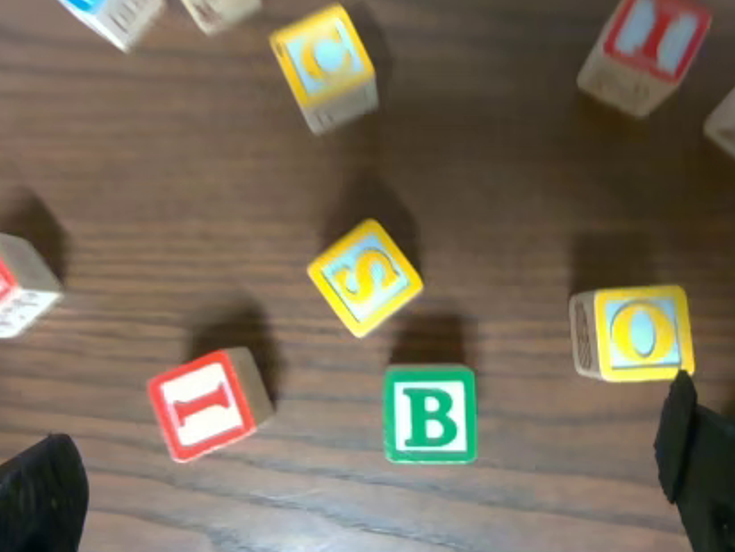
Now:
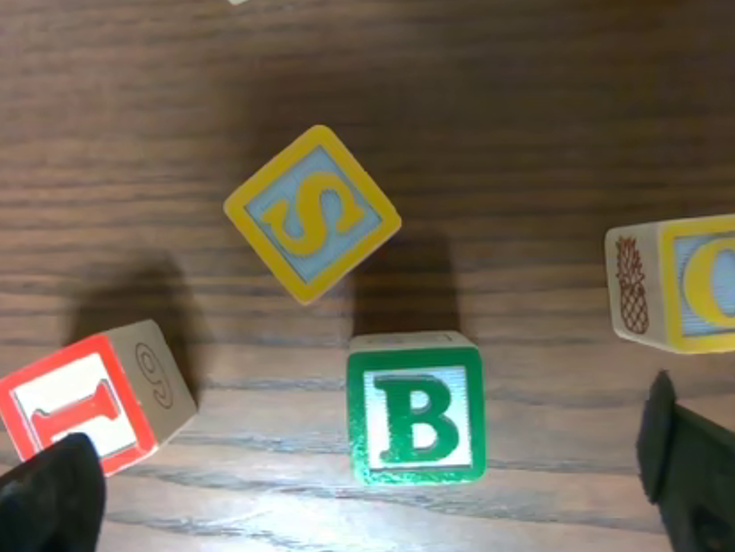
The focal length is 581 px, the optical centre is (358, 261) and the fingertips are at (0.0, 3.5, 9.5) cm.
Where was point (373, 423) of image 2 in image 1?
[400, 418]
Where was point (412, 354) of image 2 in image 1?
[428, 373]
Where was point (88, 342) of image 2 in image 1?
[211, 355]
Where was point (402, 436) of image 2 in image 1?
[419, 428]
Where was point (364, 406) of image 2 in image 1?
[394, 406]
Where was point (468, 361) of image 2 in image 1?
[465, 379]
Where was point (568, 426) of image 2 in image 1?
[542, 438]
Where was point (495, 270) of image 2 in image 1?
[490, 323]
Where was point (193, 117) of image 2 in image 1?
[283, 208]
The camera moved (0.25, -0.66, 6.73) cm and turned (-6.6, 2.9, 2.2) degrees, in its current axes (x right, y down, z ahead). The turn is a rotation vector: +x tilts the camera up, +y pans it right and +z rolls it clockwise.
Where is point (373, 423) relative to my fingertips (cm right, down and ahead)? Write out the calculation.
In image 1: (400, 418)
Lens distortion: small
Without the rotation = (400, 418) rotated by (6.6, -2.9, -2.2) degrees = (374, 347)
Parallax in y = 347 − 423 = -76 px
Pixels from centre = 347 − 261 = 86 px
Depth = (focal length × move down − pixels from centre × move ahead) / parallax = (581 × (-0.66) − 86 × 6.73) / (-76) = (-383.46 − 578.78) / (-76) = -962.24 / (-76) = 12.7 cm
Right of the camera = (x − centre x) × depth / focal length = (373 − 358) × 12.7 / 581 = 0.3 cm
Down from the camera = (y − centre y) × depth / focal length = (423 − 261) × 12.7 / 581 = 3.5 cm
Offset = (right, down, depth) − fingertips = (0.3, 3.5, 12.7) − (0.0, 3.5, 9.5) = (0.3, 0.0, 3.2) cm
Is that point where the fingertips would close? no
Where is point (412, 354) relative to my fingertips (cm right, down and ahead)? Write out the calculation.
In image 1: (428, 373)
Lens distortion: small
Without the rotation = (428, 373) rotated by (6.6, -2.9, -2.2) degrees = (400, 302)
Parallax in y = 302 − 354 = -52 px
Pixels from centre = 302 − 261 = 41 px
Depth = (focal length × move down − pixels from centre × move ahead) / parallax = (581 × (-0.66) − 41 × 6.73) / (-52) = (-383.46 − 275.93) / (-52) = -659.39 / (-52) = 12.7 cm
Right of the camera = (x − centre x) × depth / focal length = (412 − 358) × 12.7 / 581 = 1.2 cm
Down from the camera = (y − centre y) × depth / focal length = (354 − 261) × 12.7 / 581 = 2.0 cm
Offset = (right, down, depth) − fingertips = (1.2, 2.0, 12.7) − (0.0, 3.5, 9.5) = (1.2, -1.5, 3.2) cm
Is that point where the fingertips would close? no
